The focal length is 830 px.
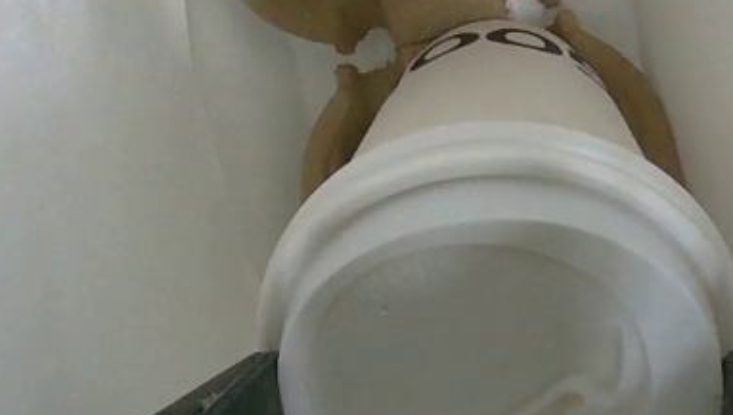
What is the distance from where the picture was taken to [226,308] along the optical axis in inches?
11.43

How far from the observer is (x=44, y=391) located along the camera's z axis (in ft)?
0.962

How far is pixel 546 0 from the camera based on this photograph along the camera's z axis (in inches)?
9.91

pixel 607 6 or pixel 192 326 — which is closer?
pixel 607 6

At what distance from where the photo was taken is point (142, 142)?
0.283m

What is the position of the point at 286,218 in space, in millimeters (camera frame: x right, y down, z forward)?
(-25, 4, 283)

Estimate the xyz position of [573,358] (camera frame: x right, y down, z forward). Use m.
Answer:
(0.036, 0.026, 0.138)

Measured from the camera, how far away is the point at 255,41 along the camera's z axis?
0.276 m

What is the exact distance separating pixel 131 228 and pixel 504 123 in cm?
18.4

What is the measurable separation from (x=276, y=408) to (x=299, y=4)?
0.158m

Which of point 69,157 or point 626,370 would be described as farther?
point 69,157

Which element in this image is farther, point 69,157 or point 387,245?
point 69,157

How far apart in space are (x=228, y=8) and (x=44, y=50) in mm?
58

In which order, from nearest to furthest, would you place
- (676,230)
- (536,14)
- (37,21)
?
1. (676,230)
2. (536,14)
3. (37,21)

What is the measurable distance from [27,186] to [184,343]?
0.229 feet

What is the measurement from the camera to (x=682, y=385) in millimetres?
132

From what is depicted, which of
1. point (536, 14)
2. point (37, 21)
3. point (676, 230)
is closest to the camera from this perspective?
point (676, 230)

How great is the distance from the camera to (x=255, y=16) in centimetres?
27.4

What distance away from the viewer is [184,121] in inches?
11.09

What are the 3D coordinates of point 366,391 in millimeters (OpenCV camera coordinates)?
(0, 32, 144)

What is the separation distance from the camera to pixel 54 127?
28.2cm
